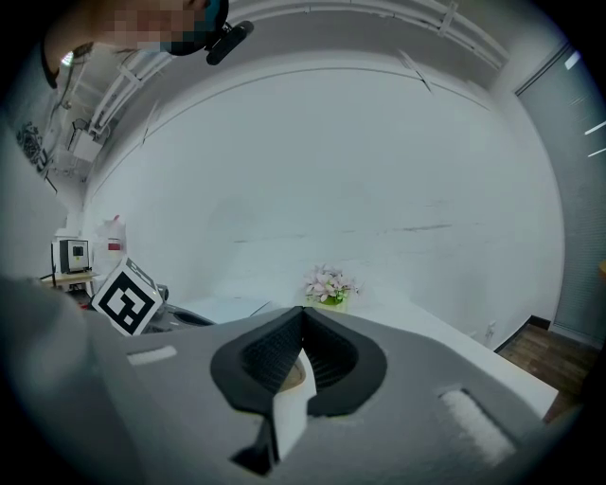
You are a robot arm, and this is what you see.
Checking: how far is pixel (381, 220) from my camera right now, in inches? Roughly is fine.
21 in.
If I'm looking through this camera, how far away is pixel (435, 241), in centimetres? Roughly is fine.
49 cm.
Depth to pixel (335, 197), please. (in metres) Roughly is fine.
0.55 m.
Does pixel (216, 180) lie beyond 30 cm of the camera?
Yes.
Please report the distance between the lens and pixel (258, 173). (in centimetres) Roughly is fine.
59 cm.
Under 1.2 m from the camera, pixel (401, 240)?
Yes.
